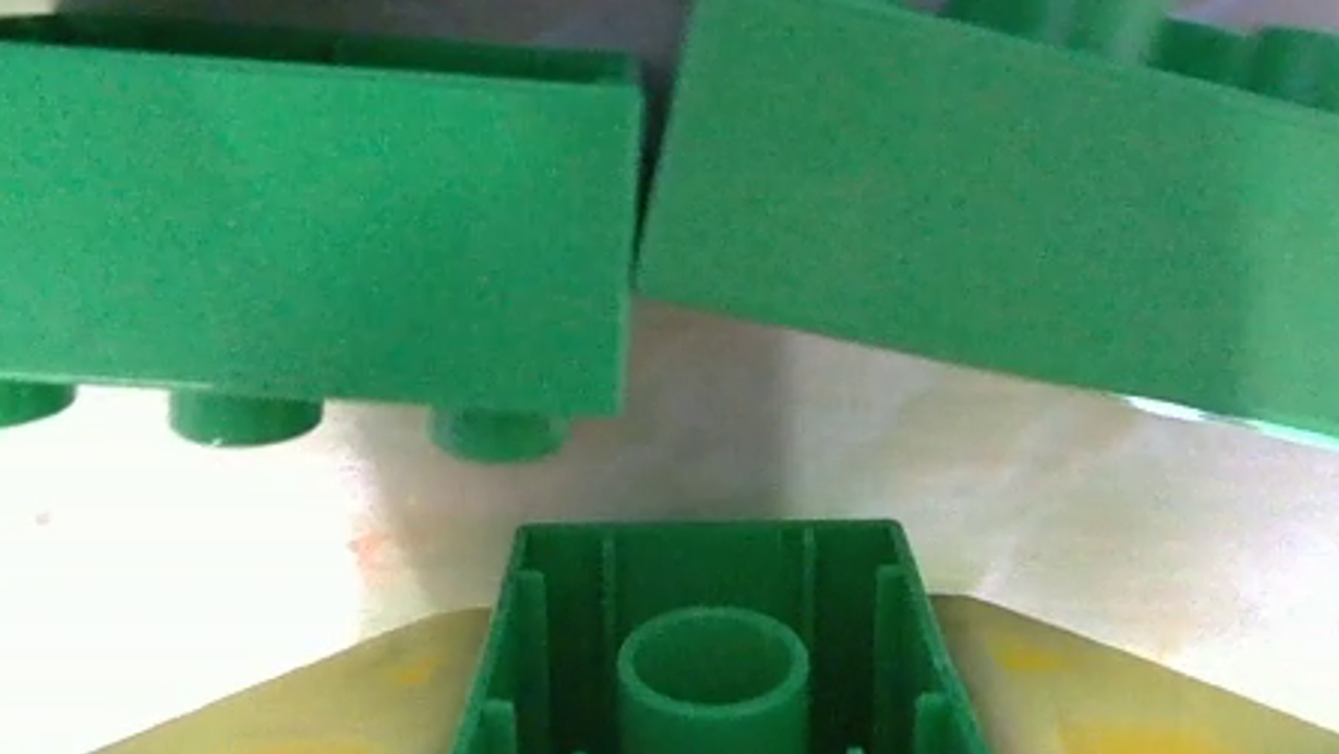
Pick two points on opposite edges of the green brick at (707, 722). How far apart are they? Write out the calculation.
Physical size ≈ 3.0 cm
Edges: (463, 722), (974, 722)
Size in the image = 974 − 463 = 511 px
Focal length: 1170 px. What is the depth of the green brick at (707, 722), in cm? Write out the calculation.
Depth = focal length × physical size / size in the image = 1170 × 3.0 / 511 = 6.9 cm
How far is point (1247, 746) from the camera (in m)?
0.066
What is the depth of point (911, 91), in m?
0.064
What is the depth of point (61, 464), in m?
0.100
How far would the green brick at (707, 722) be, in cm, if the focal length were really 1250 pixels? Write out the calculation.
Depth = focal length × physical size / size in the image = 1250 × 3.0 / 511 = 7.3 cm
